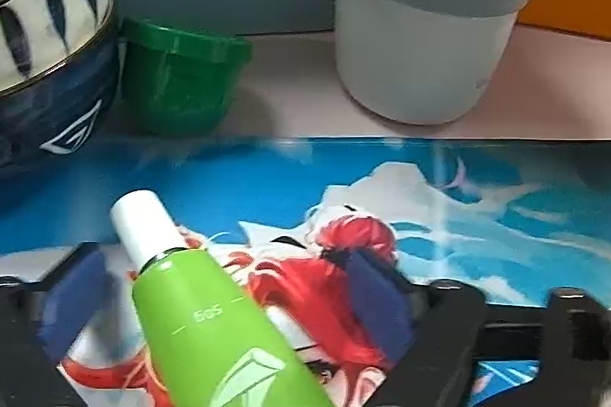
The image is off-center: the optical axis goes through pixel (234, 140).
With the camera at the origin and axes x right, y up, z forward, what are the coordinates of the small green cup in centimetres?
(-1.4, 1.6, 18.4)
